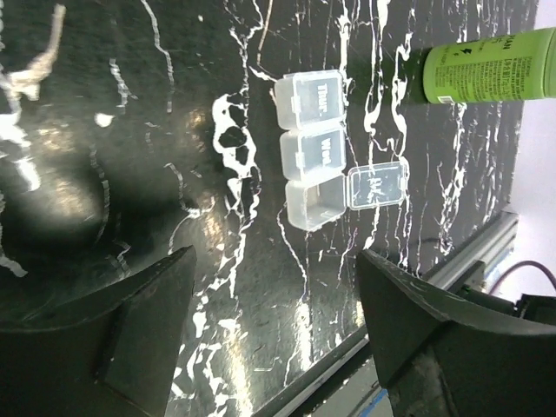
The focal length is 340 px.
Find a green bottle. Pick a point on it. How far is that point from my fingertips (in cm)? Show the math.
Where the fingertips would meet: at (274, 255), depth ~ 14.9 cm
Green bottle: at (510, 67), depth ~ 24.8 cm
Forward = object depth - fingertip depth = 24.8 - 14.9 = 9.9 cm
Right of the fingertips ~ 17.3 cm
Down from the fingertips ~ -12.6 cm
Total distance = sqrt(forward**2 + right**2 + down**2) = sqrt(9.9**2 + 17.3**2 + (-12.6)**2) = 23.6 cm
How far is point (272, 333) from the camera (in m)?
0.222
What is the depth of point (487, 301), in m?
0.423
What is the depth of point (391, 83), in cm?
26.5
